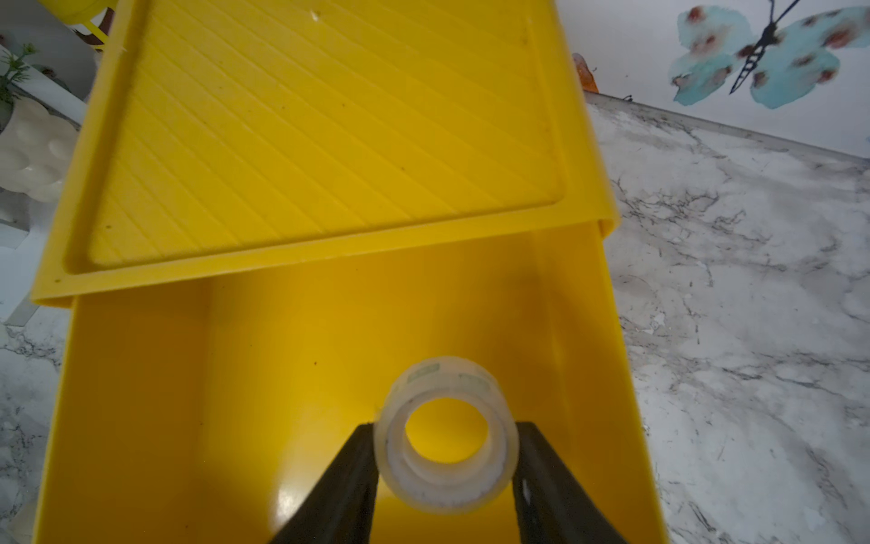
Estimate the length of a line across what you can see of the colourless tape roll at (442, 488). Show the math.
Actual size ≈ 3.7 cm
Edges: (377, 465), (508, 409)
Size in the image = √((508 - 377)² + (465 - 409)²) = 142 px
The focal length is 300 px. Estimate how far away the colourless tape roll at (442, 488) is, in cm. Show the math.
Depth = focal length × actual size / size in the image = 300 × 3.7 / 142 = 7.8 cm
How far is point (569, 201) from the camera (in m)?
0.085
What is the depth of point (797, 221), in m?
0.296
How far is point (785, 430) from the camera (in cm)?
25.0
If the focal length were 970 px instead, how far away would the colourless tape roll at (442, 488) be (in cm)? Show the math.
Depth = focal length × actual size / size in the image = 970 × 3.7 / 142 = 25.3 cm
